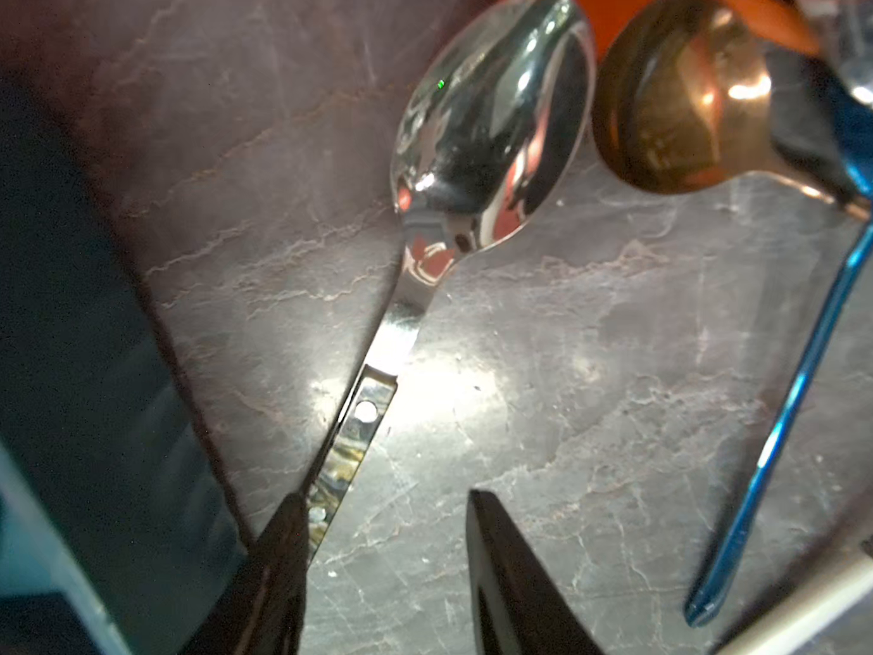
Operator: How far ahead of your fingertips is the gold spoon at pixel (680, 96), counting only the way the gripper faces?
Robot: 4 centimetres
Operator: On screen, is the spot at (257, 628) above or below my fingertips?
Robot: below
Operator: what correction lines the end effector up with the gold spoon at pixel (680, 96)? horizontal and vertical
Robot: 7 centimetres right / 8 centimetres up
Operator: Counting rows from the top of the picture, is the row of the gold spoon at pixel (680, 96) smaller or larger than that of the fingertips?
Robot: smaller
